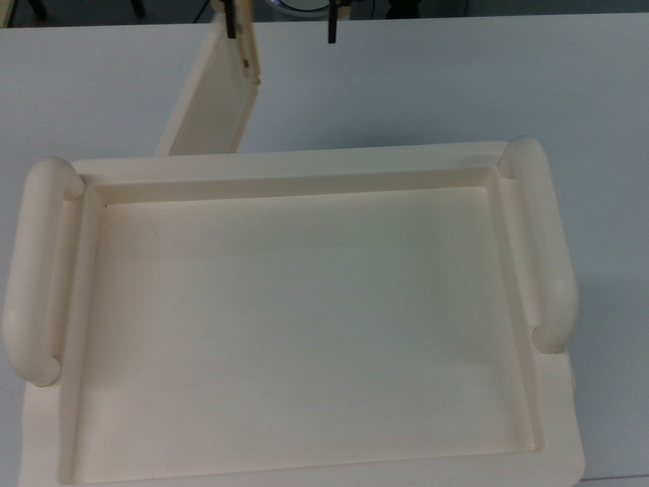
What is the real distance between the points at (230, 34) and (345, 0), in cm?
11.1
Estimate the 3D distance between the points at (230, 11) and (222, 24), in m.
0.02
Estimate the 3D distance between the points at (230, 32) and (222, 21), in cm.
1.1
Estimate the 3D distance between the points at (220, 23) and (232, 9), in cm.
1.7
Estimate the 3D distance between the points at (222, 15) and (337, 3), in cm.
10.6
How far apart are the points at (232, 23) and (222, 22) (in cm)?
1.0
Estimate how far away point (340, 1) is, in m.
0.53
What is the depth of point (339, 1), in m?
0.53
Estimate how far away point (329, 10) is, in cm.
54.2
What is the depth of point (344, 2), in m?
0.54
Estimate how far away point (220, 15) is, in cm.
54.7
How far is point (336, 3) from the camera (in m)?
0.54
